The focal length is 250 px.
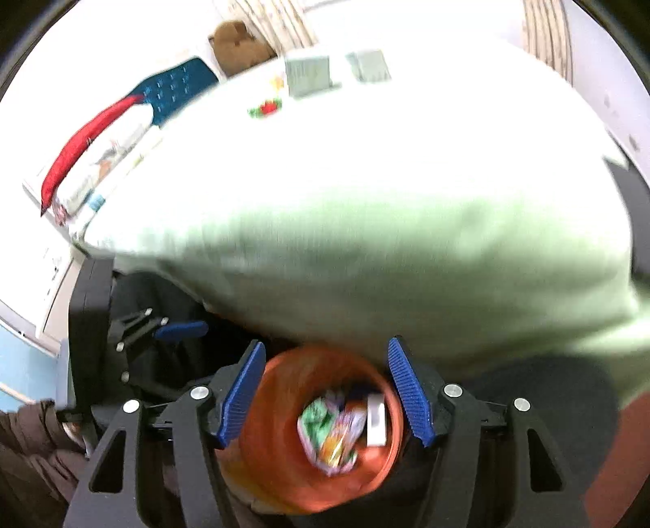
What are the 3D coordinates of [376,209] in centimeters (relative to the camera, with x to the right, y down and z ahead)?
(2.8, -4.1, 13.6)

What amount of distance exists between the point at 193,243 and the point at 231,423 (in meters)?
0.22

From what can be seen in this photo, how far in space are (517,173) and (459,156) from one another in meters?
0.04

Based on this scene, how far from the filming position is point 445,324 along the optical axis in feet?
0.52

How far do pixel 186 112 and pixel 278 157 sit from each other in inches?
60.62

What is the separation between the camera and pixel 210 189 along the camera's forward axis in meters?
0.23

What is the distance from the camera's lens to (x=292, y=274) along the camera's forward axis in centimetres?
19.1

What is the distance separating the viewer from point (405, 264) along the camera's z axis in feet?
0.45

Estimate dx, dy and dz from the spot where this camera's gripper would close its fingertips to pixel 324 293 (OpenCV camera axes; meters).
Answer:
(-0.004, -0.027, 0.065)

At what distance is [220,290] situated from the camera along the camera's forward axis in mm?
259

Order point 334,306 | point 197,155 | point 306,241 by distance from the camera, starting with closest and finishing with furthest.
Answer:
point 306,241
point 334,306
point 197,155

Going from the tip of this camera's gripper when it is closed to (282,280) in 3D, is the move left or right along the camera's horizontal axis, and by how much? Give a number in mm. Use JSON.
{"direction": "left", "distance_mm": 38}

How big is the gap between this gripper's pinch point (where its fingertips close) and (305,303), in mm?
92

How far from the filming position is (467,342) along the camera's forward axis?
16.4 cm

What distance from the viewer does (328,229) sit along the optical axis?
151mm

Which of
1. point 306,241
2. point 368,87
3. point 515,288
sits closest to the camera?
point 515,288

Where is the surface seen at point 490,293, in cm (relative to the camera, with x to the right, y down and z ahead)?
(9.4, 0.6, 12.3)

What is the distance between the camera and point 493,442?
0.184 ft

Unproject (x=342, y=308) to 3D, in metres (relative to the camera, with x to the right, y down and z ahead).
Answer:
(0.012, 0.021, 0.200)

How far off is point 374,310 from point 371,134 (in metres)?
0.14

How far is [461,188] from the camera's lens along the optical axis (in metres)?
0.12

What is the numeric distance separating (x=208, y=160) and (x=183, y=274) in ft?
0.52

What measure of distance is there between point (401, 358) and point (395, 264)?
0.200ft

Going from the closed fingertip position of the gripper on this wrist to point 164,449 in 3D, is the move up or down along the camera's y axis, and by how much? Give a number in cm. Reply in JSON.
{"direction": "down", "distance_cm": 2.0}

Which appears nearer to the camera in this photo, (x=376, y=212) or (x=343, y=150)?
(x=376, y=212)

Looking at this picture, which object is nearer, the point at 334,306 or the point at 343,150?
the point at 343,150
